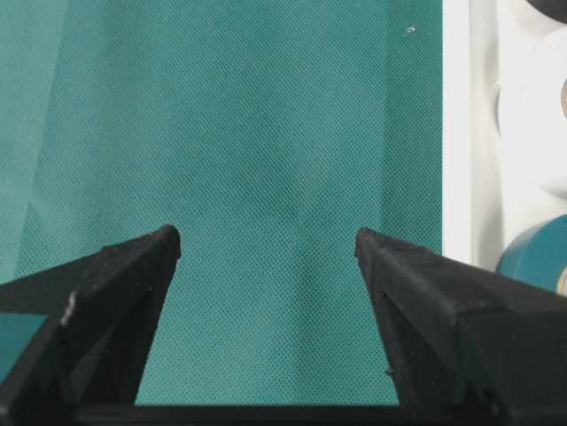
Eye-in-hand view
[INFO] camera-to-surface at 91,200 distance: 23.5 cm
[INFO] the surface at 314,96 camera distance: 25.5 cm
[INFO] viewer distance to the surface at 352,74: 25.8 cm
